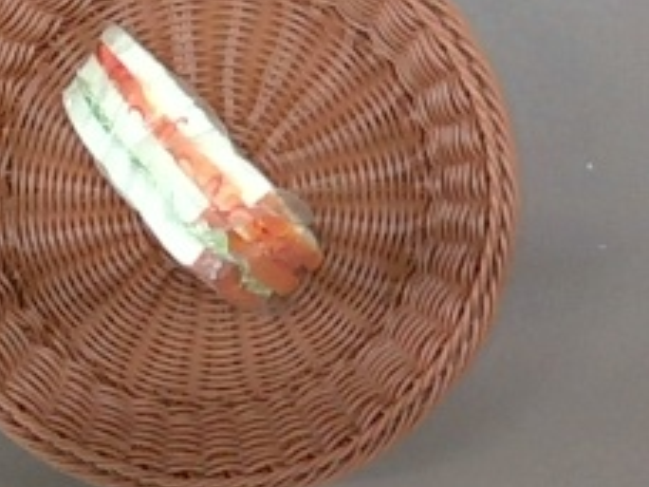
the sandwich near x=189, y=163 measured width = 50mm
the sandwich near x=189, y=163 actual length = 146mm
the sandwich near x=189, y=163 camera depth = 459mm
